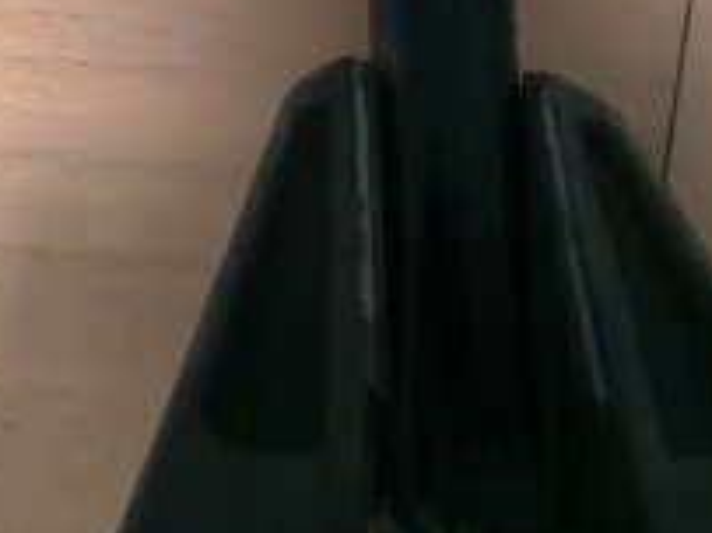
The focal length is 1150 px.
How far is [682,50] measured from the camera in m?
0.157

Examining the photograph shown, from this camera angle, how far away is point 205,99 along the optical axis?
0.511 feet

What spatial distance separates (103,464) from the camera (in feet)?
0.456

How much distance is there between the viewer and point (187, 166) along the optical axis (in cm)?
15.3

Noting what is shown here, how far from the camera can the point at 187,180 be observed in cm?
15.2

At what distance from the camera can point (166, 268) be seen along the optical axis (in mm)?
148

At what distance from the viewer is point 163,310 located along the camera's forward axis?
0.478 ft
